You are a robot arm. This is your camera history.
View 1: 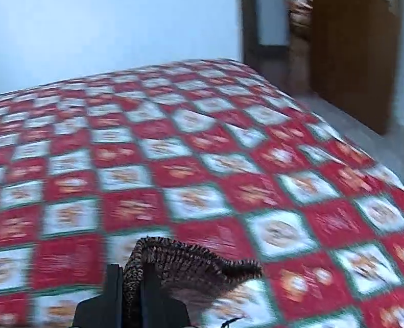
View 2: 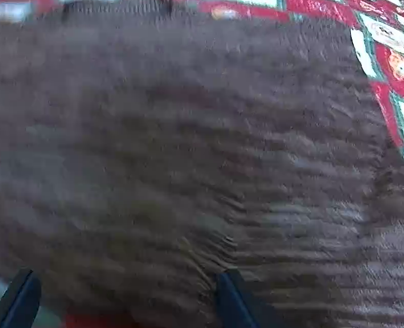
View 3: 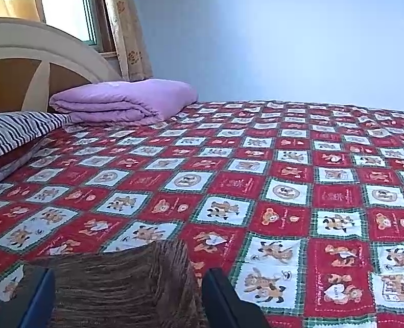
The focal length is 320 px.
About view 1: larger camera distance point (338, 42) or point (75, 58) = point (338, 42)
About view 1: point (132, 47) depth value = 1.87 metres
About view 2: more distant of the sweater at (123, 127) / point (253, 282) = the sweater at (123, 127)
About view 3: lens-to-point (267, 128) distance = 0.98 metres
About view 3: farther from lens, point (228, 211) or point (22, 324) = point (228, 211)
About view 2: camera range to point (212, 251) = 0.14 metres
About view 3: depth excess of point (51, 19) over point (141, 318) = 1.16 metres
